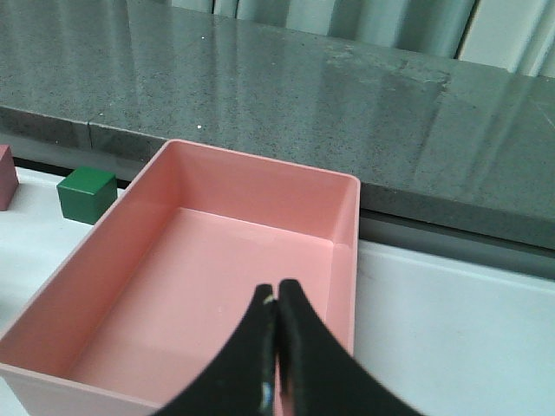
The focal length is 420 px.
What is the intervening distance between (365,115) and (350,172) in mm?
182

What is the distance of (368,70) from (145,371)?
0.68 m

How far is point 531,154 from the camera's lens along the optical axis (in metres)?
0.62

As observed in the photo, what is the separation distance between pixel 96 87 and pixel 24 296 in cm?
31.8

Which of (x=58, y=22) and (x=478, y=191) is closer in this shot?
(x=478, y=191)

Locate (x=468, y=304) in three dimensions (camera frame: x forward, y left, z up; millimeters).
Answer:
(491, -216, -121)

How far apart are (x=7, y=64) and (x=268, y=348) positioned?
72.6 centimetres

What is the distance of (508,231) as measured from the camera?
0.51m

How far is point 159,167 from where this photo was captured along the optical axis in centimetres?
48.3

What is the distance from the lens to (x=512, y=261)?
53.7cm

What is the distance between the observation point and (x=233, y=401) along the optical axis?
0.06m

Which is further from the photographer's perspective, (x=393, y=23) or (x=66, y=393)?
(x=393, y=23)

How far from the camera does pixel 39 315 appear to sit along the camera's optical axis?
31.7cm

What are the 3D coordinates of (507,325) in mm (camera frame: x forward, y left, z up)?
(472, -250, -139)

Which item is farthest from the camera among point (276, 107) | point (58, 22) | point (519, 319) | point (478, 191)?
point (58, 22)

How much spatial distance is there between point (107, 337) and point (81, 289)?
2.33 inches

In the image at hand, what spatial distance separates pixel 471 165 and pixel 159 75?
1.597ft

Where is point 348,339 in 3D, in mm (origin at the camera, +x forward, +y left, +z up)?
(319, -50, -105)

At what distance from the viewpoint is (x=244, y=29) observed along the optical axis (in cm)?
95.9

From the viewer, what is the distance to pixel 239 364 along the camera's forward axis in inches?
2.97

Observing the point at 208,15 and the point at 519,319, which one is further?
the point at 208,15

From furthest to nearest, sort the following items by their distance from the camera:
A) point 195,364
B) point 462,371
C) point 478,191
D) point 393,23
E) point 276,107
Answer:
point 393,23 → point 276,107 → point 478,191 → point 462,371 → point 195,364

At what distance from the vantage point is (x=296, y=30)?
1.01m
